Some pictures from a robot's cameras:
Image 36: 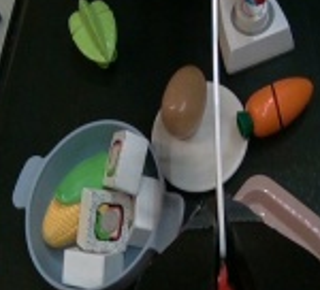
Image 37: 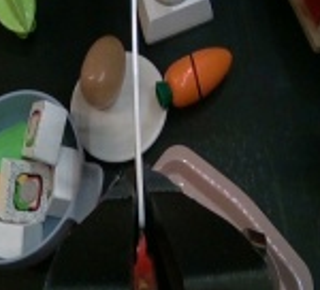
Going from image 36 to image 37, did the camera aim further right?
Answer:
yes
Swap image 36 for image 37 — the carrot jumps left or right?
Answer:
left
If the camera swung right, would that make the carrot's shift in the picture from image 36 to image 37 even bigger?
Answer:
yes
